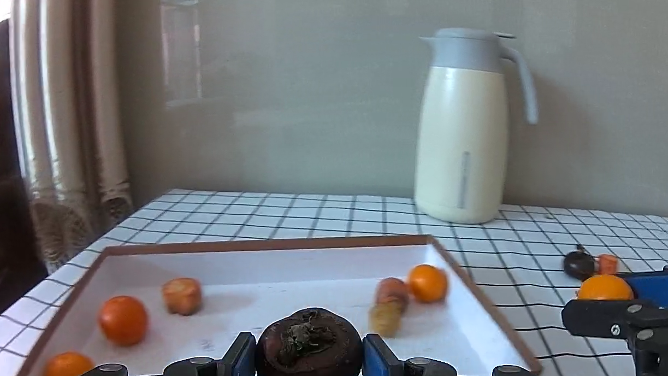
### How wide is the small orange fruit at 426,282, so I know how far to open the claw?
A gripper closing on the small orange fruit at 426,282 needs an opening of about 3.8 cm.

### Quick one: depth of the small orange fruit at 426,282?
Seen from the camera, the small orange fruit at 426,282 lies at a depth of 36.4 cm.

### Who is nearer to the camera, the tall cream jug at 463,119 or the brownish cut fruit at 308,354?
Of the tall cream jug at 463,119 and the brownish cut fruit at 308,354, the lower depth value goes to the brownish cut fruit.

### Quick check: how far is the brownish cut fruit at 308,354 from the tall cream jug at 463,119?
A straight line from the brownish cut fruit at 308,354 to the tall cream jug at 463,119 would be 47.6 cm long.

